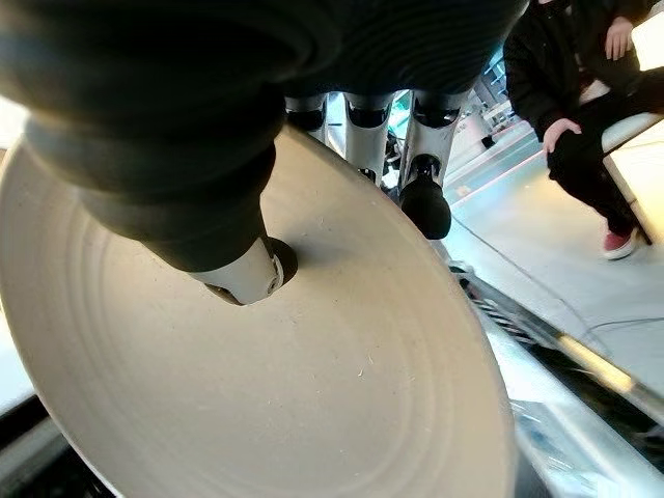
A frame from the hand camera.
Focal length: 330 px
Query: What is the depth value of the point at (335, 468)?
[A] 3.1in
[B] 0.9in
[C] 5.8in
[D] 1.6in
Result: [C] 5.8in
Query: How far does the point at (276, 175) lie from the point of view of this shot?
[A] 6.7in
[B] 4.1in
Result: [B] 4.1in
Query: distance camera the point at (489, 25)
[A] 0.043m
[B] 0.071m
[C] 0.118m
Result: [B] 0.071m
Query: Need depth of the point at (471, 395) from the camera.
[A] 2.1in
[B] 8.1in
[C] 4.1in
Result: [C] 4.1in
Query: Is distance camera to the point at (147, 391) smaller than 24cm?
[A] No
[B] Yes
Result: [B] Yes
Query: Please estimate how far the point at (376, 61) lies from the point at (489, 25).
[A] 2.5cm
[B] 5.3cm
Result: [A] 2.5cm
